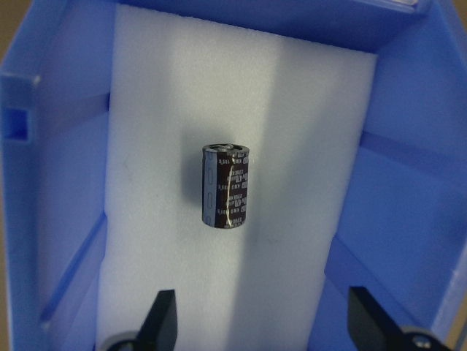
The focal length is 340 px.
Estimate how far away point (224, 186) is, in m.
0.21
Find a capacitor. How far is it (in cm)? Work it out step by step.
Location: (224, 160)
Endpoints: (203, 185), (247, 186)
Apparent size = sqrt((247 - 203)^2 + (186 - 185)^2) = 44 px
Physical size: about 2.8 cm
Depth = focal length * physical size / apparent size = 340 * 2.8 / 44 = 21.6 cm
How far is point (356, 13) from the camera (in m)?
0.20
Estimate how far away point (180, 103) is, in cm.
23.2
